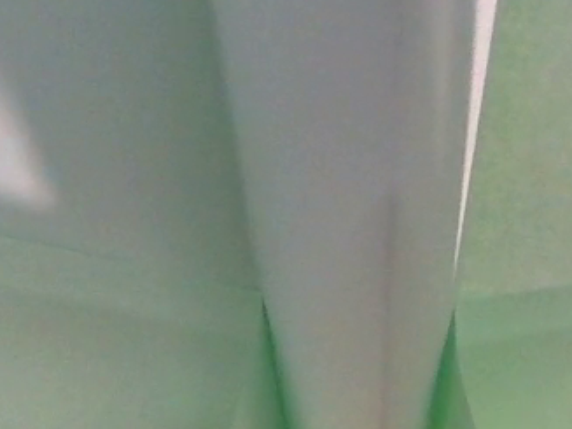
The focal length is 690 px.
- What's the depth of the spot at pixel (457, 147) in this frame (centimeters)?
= 9.5
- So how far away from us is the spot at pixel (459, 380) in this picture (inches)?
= 3.7
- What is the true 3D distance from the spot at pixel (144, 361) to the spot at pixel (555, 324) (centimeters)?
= 5.8
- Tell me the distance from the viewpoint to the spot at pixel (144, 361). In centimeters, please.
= 9.4
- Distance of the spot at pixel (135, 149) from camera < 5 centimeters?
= No.
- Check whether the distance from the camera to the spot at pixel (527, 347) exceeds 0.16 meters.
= No.
